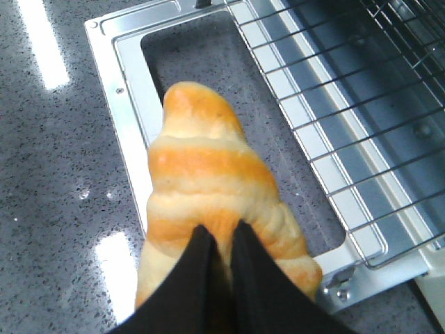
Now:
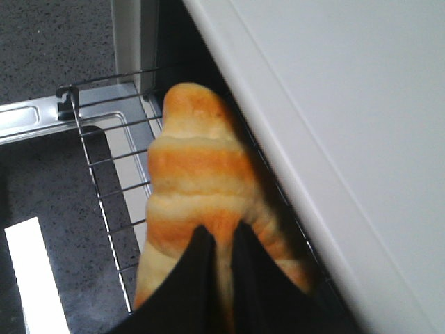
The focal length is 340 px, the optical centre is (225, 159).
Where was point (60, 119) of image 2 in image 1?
[196, 7]
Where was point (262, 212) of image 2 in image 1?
moved
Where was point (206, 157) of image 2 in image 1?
moved
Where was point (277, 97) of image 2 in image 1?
out of view
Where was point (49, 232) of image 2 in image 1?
hidden
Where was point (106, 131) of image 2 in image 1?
[235, 14]
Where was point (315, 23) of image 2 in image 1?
out of view
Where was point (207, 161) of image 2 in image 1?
moved
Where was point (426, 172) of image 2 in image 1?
out of view
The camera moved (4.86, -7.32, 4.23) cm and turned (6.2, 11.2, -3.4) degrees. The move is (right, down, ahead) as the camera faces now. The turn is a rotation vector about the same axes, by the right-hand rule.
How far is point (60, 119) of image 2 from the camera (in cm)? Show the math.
In image 1: (196, 7)
Lens distortion: small
Corrected for the turn = (196, 7) rotated by (-6.2, -11.2, 3.4) degrees = (138, 42)
Shift in x = 138 - 60 = 78 px
Pixels from centre = 138 - 225 = -87 px
Depth = (focal length * move right - pixels from centre * move ahead) / shift = (340 * 4.86 - (-87) * 4.23) / 78 = (1652.4 - (-368.01)) / 78 = 2020.41 / 78 = 25.9 cm
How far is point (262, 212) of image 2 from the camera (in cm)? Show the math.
In image 1: it moved, so can't triangulate
Depth ≈ 11.7 cm
